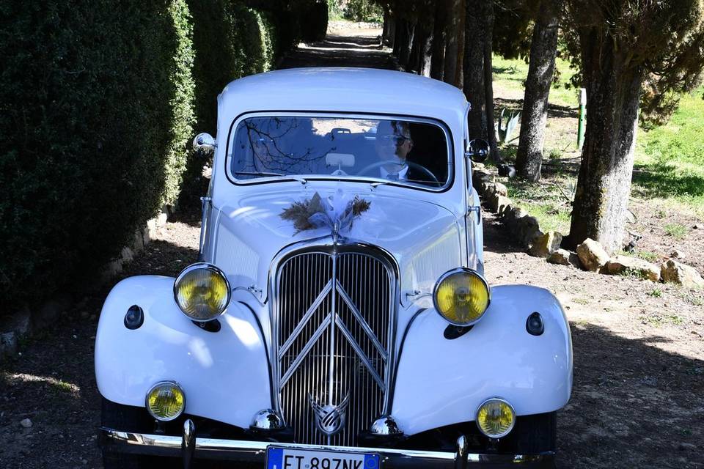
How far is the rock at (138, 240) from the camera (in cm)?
871.1
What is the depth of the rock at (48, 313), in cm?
620.7
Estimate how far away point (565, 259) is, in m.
8.773
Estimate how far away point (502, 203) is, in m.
11.547
